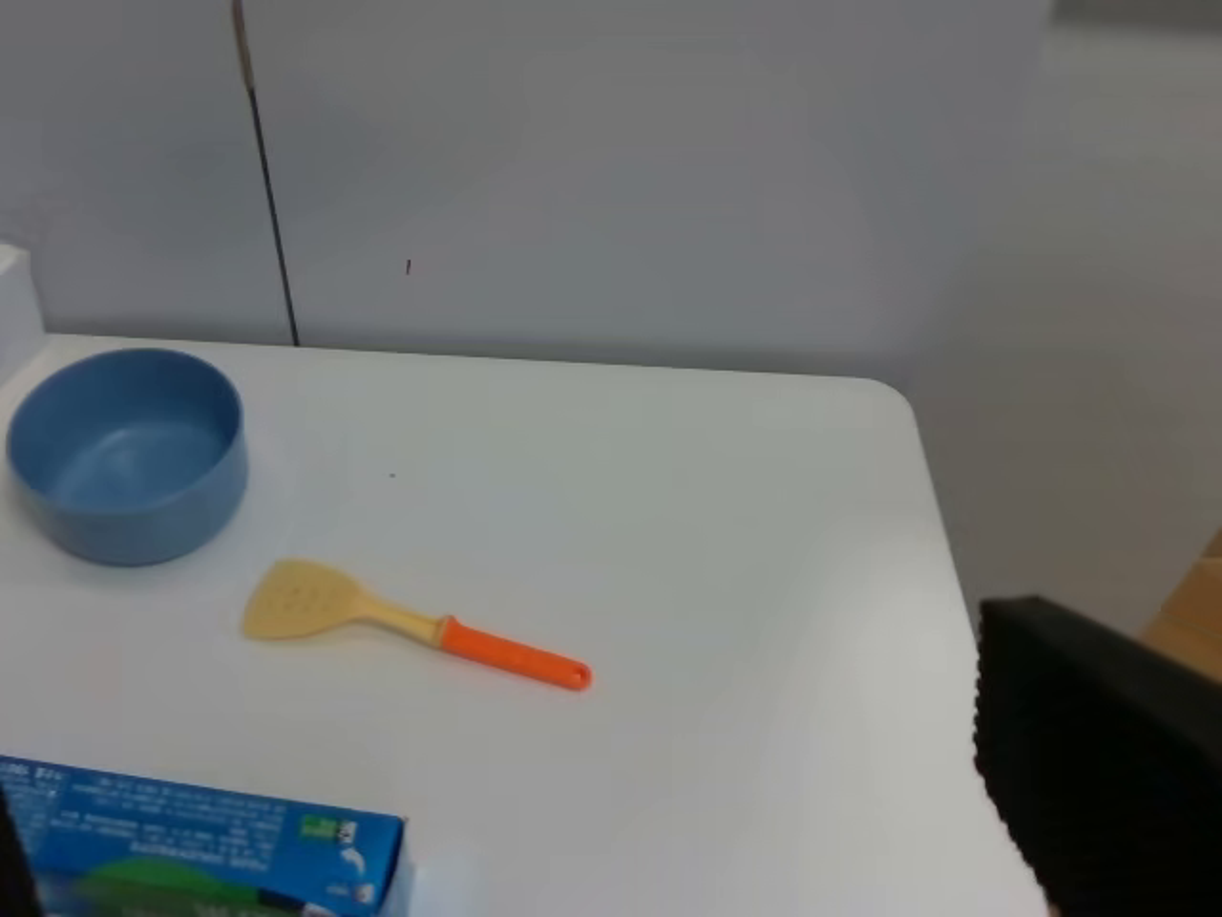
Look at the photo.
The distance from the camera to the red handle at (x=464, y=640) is 0.589 m.
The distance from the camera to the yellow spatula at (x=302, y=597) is 0.604 m.
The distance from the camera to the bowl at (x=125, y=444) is 0.668 m.
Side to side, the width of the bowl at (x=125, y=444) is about 0.119 m.
